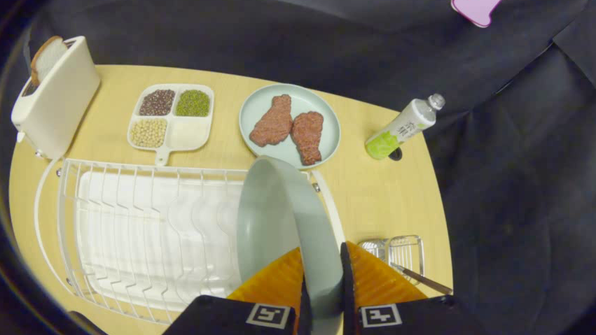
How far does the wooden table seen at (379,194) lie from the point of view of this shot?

47 centimeters.

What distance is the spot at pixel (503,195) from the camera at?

59 centimeters.

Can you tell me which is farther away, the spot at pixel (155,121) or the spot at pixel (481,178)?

The spot at pixel (481,178).

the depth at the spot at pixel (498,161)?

62 centimeters.

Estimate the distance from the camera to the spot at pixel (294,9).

39 centimeters.

